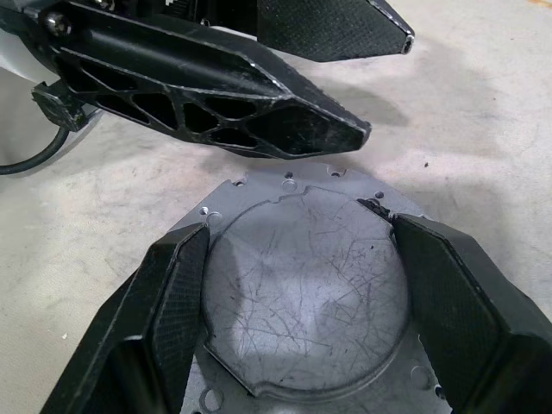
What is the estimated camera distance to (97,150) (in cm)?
19.5

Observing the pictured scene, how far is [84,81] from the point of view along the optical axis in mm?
81

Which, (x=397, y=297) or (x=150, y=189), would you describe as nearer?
(x=397, y=297)

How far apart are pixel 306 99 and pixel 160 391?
0.204 ft

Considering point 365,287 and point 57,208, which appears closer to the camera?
point 365,287

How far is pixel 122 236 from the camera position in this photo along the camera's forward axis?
0.154 meters

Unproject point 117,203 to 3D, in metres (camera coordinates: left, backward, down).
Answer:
(0.076, -0.167, -0.001)

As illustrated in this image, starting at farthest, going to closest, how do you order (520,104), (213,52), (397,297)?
(520,104) > (397,297) > (213,52)

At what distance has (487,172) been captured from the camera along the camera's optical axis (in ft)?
0.480

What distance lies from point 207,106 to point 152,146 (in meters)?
0.131

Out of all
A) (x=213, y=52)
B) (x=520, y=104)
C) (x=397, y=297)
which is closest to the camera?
(x=213, y=52)

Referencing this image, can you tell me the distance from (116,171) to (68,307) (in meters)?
0.076

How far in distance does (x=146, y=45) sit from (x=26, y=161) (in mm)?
156

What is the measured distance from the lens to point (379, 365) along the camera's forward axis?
0.266 ft

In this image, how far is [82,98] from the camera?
8.4 cm

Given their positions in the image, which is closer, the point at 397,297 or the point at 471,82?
the point at 397,297

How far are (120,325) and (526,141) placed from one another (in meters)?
0.178

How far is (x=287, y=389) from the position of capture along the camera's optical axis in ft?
0.256

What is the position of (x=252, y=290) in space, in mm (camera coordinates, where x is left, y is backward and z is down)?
(5, -92, 23)

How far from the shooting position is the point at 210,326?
0.087 m

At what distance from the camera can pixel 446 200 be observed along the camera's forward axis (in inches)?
5.57

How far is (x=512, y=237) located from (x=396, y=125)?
7.5 cm

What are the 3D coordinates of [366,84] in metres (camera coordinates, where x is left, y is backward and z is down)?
(-0.054, -0.193, -0.069)
